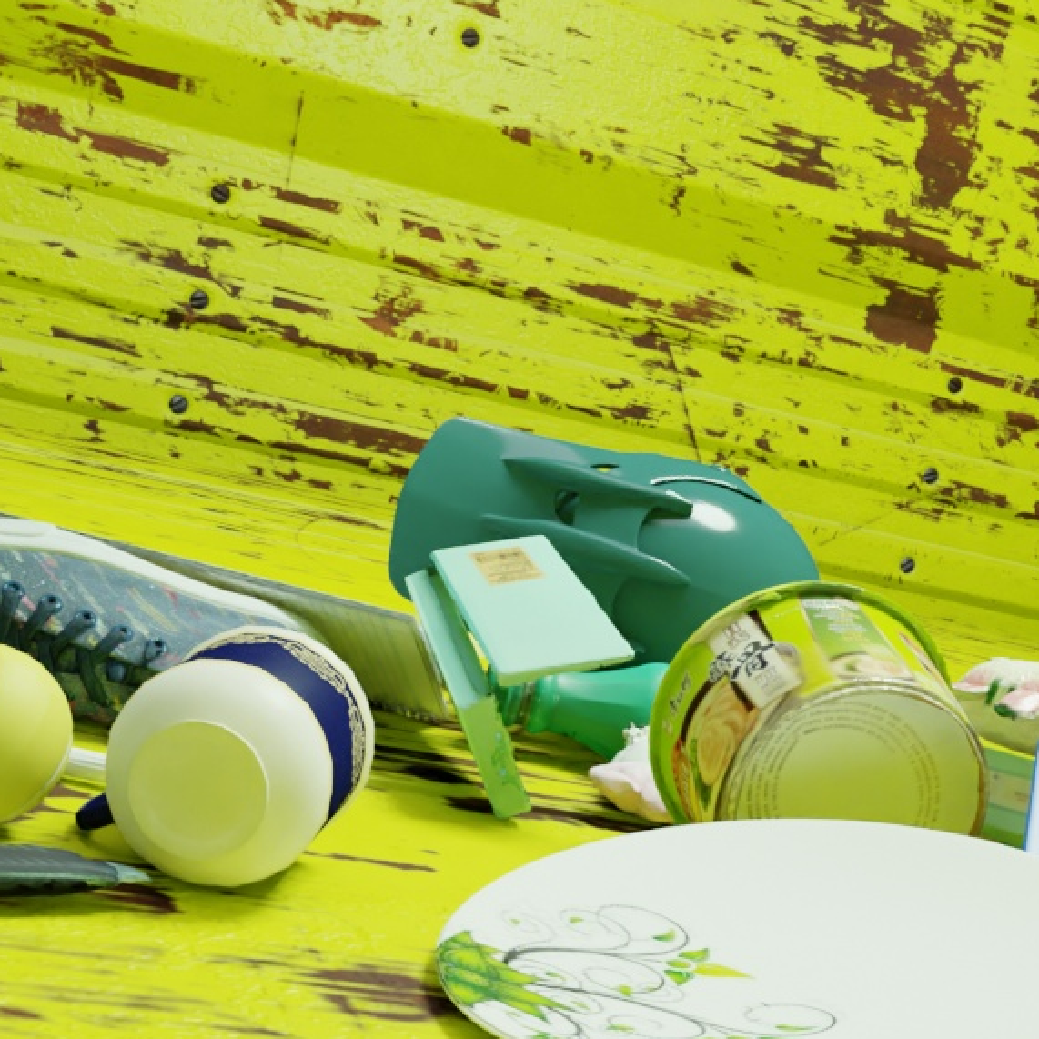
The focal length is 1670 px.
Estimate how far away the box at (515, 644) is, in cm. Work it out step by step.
Edge pixels: (427, 568), (526, 811)
True size ≈ 13.4 cm
Size in the image = √((526 − 427)² + (811 − 568)²) = 262 px
Distance from the camera = focal length × true size / size in the image = 1670 × 13.4 / 262 = 85.4 cm
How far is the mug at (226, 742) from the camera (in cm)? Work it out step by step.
Edge pixels: (301, 633), (171, 877)
True size ≈ 10.0 cm
Size in the image = √((301 − 171)² + (877 − 633)²) = 276 px
Distance from the camera = focal length × true size / size in the image = 1670 × 10.0 / 276 = 60.5 cm
